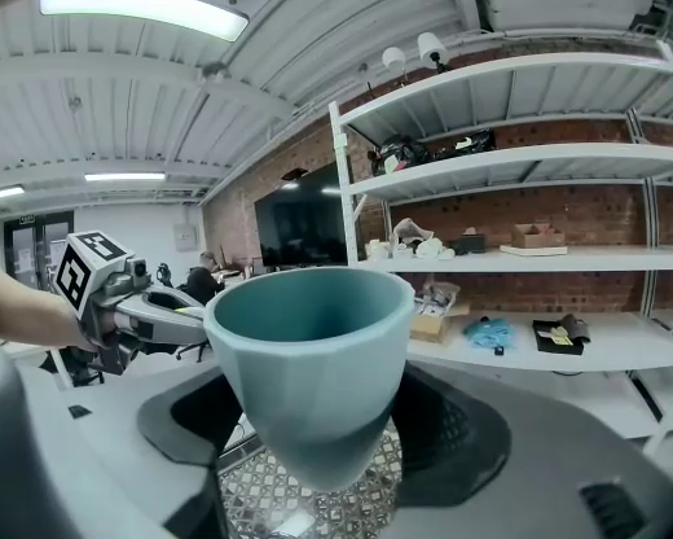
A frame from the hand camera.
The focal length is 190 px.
What distance separates the spot at x=407, y=153 from the camera? A rough figure will do.
Relative to the camera, the spot at x=407, y=153 sits at a depth of 87 cm.
From the camera's point of view, which is nearer: the spot at x=153, y=150 or the spot at x=448, y=220?
For the spot at x=153, y=150 versus the spot at x=448, y=220, closer to the camera is the spot at x=448, y=220.
How far does the spot at x=187, y=209 lie from the point of view of this shot? A rough figure will do.
In this image, the depth of the spot at x=187, y=209 is roughly 380 cm.
Judging from the image, how far is the spot at x=308, y=197 from the spot at x=457, y=187? A rough figure will do.
The estimated distance from the spot at x=457, y=187 to the spot at x=308, y=197 is 103 cm.
Is it the spot at x=457, y=187 or the spot at x=308, y=197 that's closer to the camera?
The spot at x=457, y=187 and the spot at x=308, y=197 differ in depth, and the closer of them is the spot at x=457, y=187.
